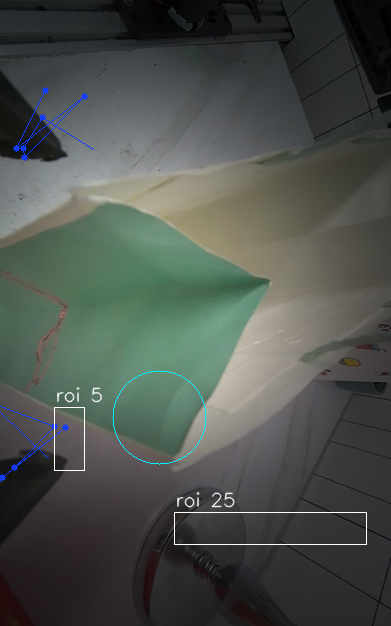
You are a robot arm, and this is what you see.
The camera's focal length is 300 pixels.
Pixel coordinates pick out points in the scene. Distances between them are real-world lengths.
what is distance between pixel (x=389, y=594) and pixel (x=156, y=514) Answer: The 3D distance between pixel (x=389, y=594) and pixel (x=156, y=514) comes to 31.2 cm.
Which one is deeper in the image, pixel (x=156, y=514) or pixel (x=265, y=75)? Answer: Between pixel (x=265, y=75) and pixel (x=156, y=514), the one lying at greater depth is pixel (x=265, y=75).
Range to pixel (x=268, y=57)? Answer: From the viewpoint of this photo, pixel (x=268, y=57) is 53.6 cm away.
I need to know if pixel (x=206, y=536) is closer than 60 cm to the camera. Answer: Yes.
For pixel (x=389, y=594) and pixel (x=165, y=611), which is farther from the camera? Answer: Comparing pixel (x=165, y=611) and pixel (x=389, y=594), the more distant object is pixel (x=389, y=594).
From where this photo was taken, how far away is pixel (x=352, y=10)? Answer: The range from the camera to pixel (x=352, y=10) is 18.3 cm.
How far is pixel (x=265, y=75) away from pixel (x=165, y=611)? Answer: The segment joining pixel (x=265, y=75) and pixel (x=165, y=611) has a length of 79.3 cm.
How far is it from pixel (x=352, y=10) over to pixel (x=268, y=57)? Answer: Going straight from pixel (x=352, y=10) to pixel (x=268, y=57) covers 45.0 cm.
